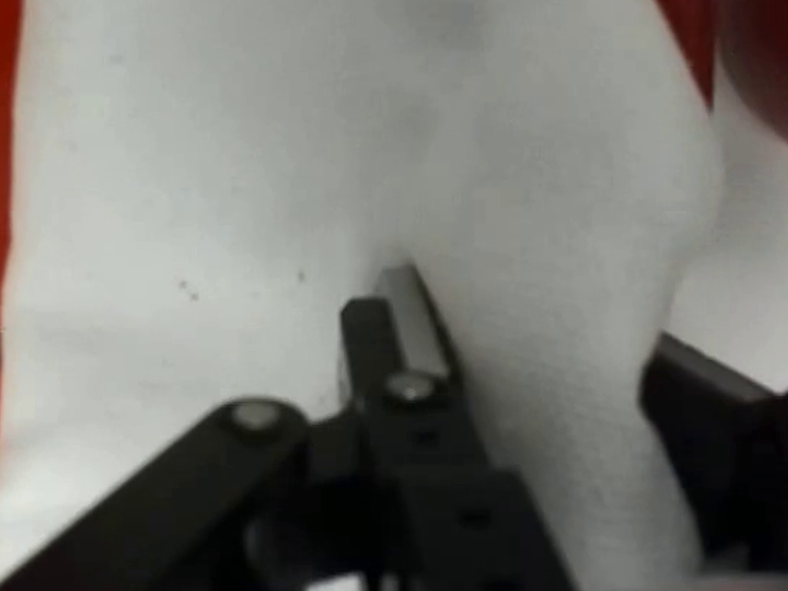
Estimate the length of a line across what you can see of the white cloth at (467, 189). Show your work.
Real size ≈ 10.5 cm
Edges: (13, 162), (714, 204)
Size in the image = √((714 − 13)² + (204 − 162)²) = 702 px
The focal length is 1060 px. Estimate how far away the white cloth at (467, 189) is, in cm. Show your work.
Depth = focal length × real size ÷ size in the image = 1060 × 10.5 ÷ 702 = 15.9 cm
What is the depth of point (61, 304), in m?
0.171
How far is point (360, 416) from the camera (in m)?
0.121
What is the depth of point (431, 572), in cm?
8.7
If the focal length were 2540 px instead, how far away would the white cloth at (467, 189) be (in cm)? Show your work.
Depth = focal length × real size ÷ size in the image = 2540 × 10.5 ÷ 702 = 38.0 cm
